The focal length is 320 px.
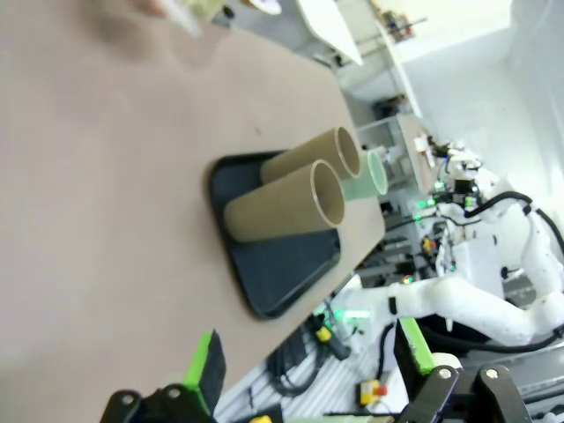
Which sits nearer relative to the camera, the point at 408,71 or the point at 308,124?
the point at 308,124

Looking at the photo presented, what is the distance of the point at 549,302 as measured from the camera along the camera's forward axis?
654 mm

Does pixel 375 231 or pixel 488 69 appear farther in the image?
pixel 488 69

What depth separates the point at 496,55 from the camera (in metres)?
3.33

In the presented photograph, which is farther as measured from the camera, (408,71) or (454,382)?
(408,71)

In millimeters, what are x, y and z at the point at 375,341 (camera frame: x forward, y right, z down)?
(1031, 327, 434)

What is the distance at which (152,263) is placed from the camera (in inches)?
13.80

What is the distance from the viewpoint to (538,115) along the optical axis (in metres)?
3.21

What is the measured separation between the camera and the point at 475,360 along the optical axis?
3.09 meters

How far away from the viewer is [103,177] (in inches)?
12.63

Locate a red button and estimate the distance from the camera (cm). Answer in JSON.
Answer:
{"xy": [382, 389], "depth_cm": 92.3}

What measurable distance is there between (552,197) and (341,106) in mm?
4263

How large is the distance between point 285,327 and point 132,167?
347 millimetres

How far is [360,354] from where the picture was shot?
1020 mm

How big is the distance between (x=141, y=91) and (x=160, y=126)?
5.8 centimetres

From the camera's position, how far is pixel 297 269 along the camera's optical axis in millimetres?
584

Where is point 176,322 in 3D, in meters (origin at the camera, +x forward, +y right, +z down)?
(0.357, -0.125, 0.126)

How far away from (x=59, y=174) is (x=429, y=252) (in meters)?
2.36
